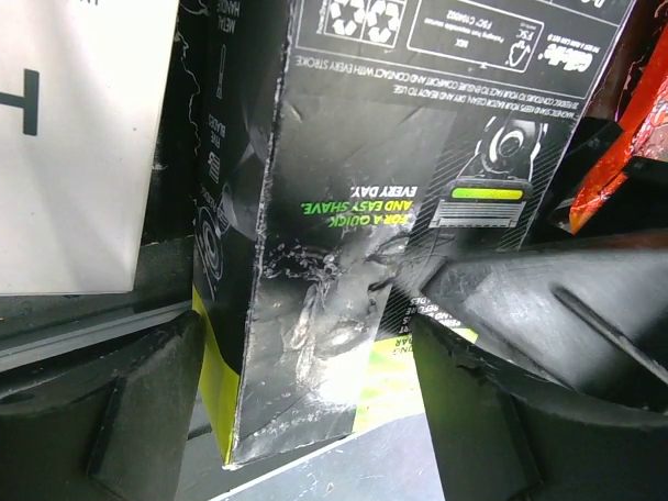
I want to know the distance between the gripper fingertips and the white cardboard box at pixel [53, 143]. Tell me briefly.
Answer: 9.3 cm, roughly.
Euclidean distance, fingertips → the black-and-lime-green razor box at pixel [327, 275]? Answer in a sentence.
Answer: The black-and-lime-green razor box at pixel [327, 275] is 3.7 cm away.
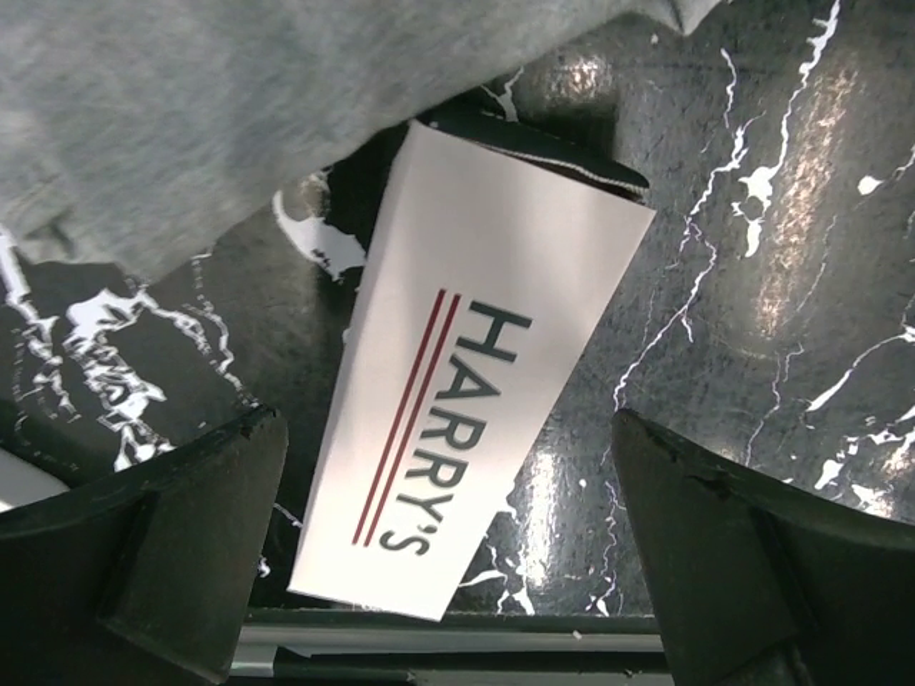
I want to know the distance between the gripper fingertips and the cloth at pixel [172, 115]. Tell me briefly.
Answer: 9.7 cm, roughly.
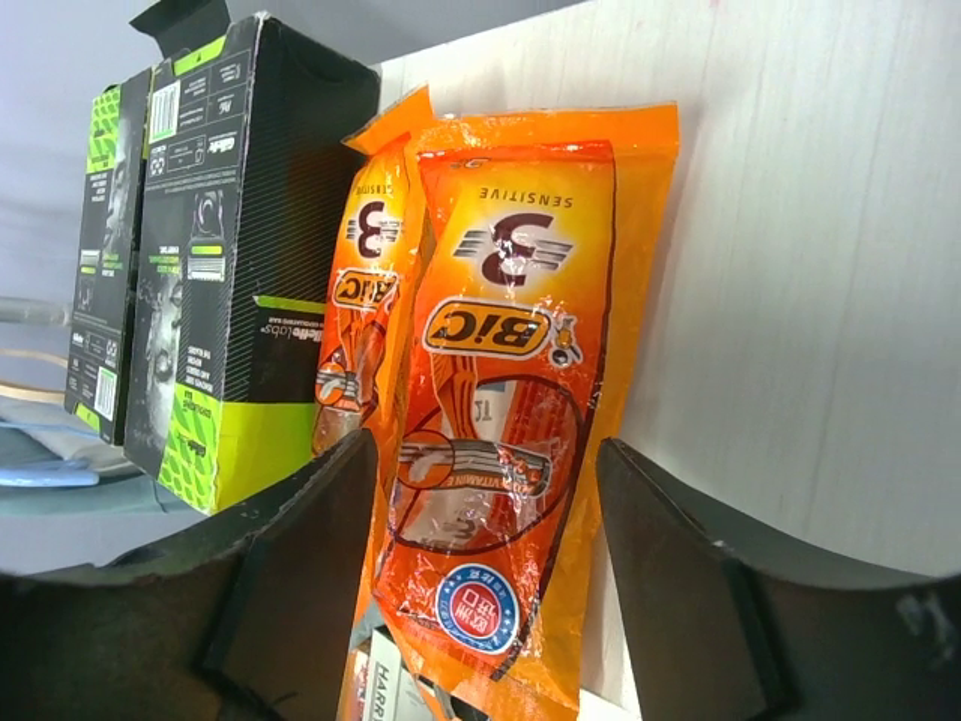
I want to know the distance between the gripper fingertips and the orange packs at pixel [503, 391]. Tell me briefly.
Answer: 1.5 cm, roughly.
